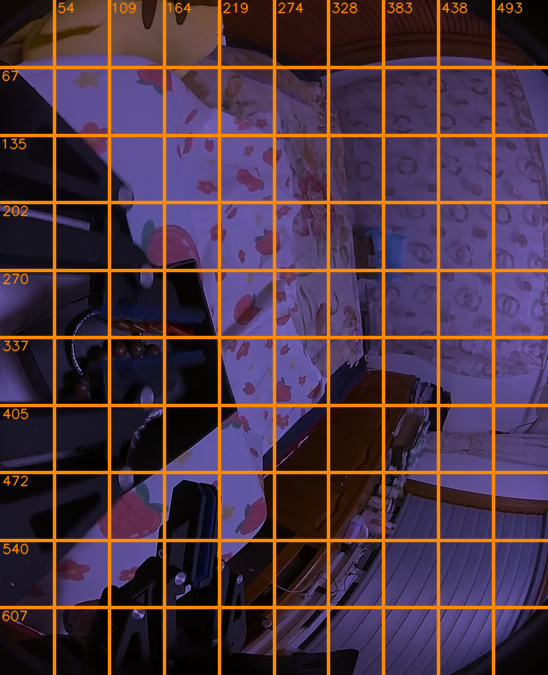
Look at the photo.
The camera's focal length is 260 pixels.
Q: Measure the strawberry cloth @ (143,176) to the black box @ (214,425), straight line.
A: Around 21.9 cm.
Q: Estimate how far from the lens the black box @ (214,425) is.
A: Around 19.7 cm.
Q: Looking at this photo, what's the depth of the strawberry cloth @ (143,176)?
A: Around 17.5 cm.
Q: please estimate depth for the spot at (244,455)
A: Around 31.4 cm.
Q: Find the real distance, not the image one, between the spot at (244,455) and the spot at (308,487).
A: Around 118.7 cm.
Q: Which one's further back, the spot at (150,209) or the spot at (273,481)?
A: The spot at (273,481).
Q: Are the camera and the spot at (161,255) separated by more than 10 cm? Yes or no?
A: Yes.
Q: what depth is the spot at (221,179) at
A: Around 46.9 cm.
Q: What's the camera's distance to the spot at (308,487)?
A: Around 124.6 cm.
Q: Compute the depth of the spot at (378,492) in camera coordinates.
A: Around 136.5 cm.
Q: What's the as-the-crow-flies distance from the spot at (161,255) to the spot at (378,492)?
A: Around 181.5 cm.
